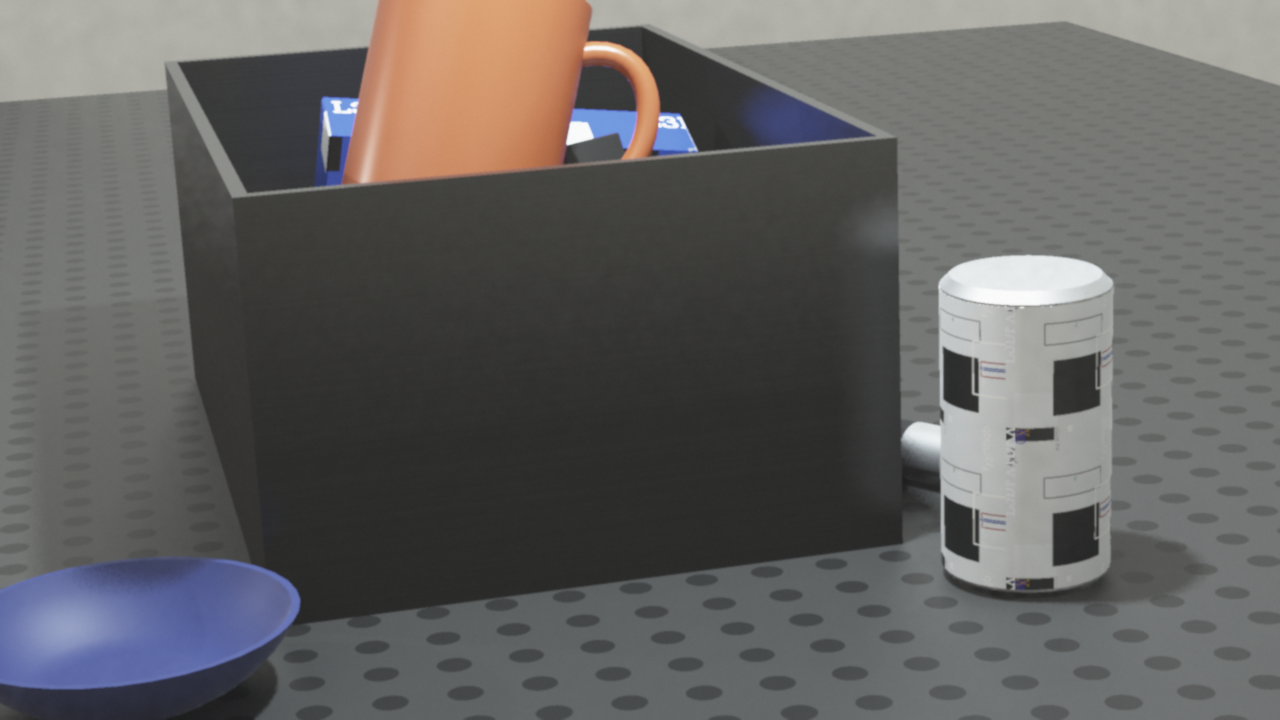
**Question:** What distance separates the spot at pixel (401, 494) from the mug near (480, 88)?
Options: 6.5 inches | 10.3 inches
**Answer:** 6.5 inches

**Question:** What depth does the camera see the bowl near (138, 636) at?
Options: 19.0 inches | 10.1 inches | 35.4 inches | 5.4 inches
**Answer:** 35.4 inches

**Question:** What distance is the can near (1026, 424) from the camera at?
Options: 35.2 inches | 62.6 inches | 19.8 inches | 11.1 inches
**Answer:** 35.2 inches

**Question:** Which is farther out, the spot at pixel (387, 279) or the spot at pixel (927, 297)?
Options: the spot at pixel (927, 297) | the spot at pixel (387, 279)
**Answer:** the spot at pixel (927, 297)

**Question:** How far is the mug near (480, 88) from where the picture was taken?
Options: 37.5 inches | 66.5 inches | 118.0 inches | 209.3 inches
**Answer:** 37.5 inches

